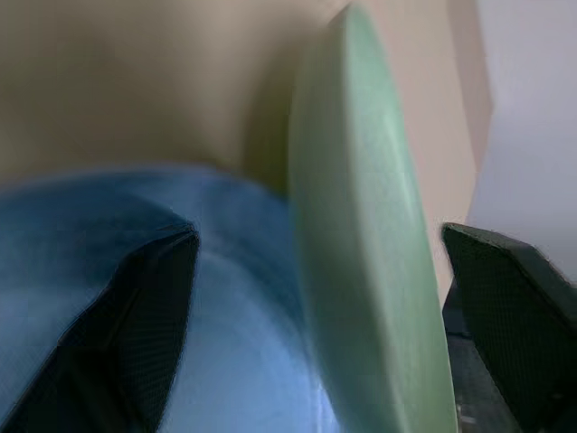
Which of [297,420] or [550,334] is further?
[297,420]

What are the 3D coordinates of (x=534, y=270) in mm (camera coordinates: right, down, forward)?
(48, 11, 69)

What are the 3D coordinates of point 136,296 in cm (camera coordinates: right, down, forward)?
(-2.8, 1.5, 6.5)

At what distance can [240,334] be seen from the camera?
13.5 centimetres

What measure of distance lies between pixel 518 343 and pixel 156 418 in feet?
0.243

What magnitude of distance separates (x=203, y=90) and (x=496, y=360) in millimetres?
116

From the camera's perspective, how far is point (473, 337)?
0.086m

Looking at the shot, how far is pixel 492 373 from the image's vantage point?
0.257 ft

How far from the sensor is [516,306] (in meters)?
0.071

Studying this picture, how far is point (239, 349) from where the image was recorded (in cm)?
13.5

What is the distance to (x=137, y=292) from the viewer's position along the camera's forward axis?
0.213 ft

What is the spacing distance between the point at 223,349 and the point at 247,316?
0.016 m

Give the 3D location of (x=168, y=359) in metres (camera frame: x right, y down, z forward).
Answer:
(-0.026, 0.032, 0.078)

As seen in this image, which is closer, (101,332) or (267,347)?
(101,332)

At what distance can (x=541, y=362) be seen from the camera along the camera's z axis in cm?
6.5

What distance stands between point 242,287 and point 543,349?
0.095 meters

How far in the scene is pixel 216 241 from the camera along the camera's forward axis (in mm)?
122

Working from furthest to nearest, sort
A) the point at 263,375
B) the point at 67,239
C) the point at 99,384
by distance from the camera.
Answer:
the point at 263,375, the point at 67,239, the point at 99,384

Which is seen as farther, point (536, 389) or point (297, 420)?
point (297, 420)

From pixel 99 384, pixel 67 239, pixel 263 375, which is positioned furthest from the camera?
pixel 263 375

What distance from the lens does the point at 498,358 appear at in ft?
0.252

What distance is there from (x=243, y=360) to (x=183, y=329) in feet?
0.193

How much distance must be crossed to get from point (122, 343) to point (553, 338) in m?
0.075
